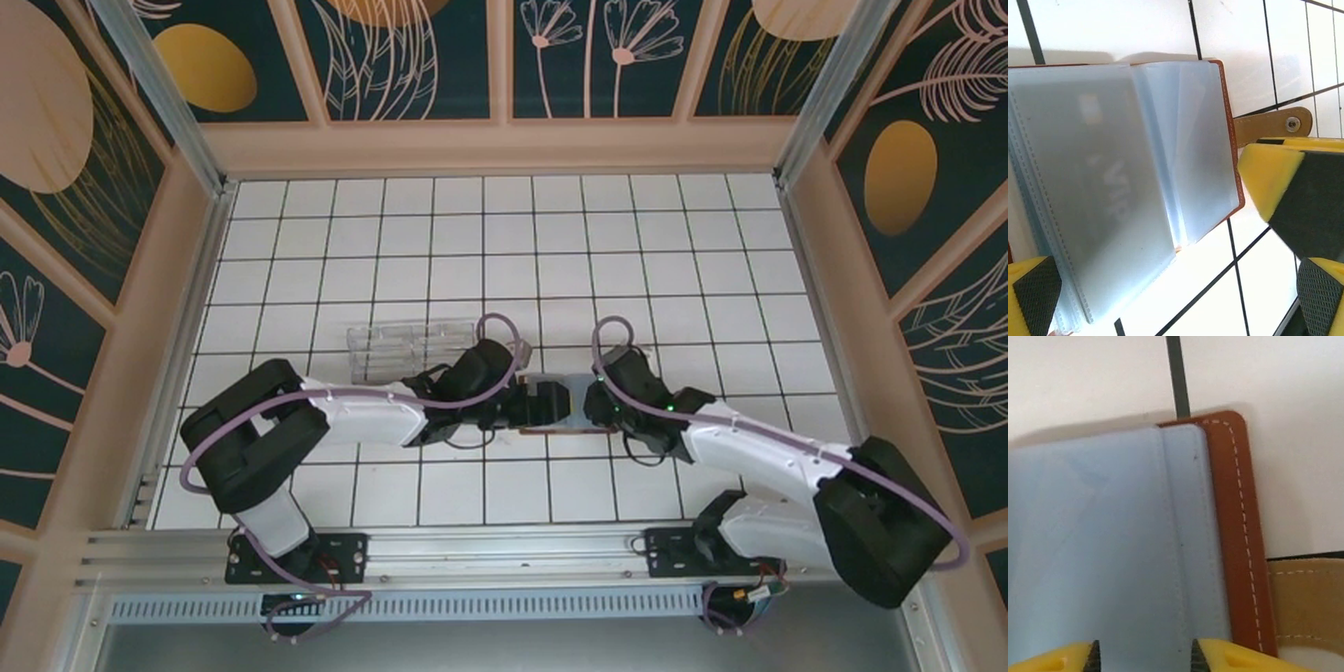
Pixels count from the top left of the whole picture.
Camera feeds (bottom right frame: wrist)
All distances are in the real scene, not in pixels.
[request] how far is it pixel (1028, 360) to pixel (1305, 583)
[reply] 10.5 cm
[request] Tell me the distance between the camera and pixel (1118, 536).
[reply] 11.5 cm
[request] Measure how far pixel (1148, 354) and pixel (1238, 462) are from each other.
[reply] 4.2 cm
[request] How far away does pixel (1148, 354) sit from the point where this was shot?
[reply] 12.5 cm
[request] What's the range from the camera to pixel (1201, 620)?
[reply] 11.1 cm
[request] For this image, determine the depth of pixel (1028, 360).
[reply] 13.4 cm
[request] how far pixel (1201, 620) from pixel (1118, 536)
[reply] 3.0 cm
